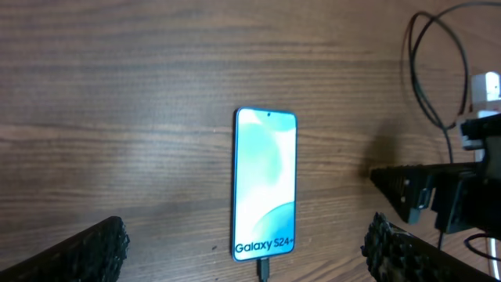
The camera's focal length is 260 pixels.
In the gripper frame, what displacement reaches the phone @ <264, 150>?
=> right: 15mm, down: 56mm, forward: 172mm
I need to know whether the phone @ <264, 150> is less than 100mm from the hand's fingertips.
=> no
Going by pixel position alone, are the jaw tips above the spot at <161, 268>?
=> yes
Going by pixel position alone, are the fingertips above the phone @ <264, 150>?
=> no
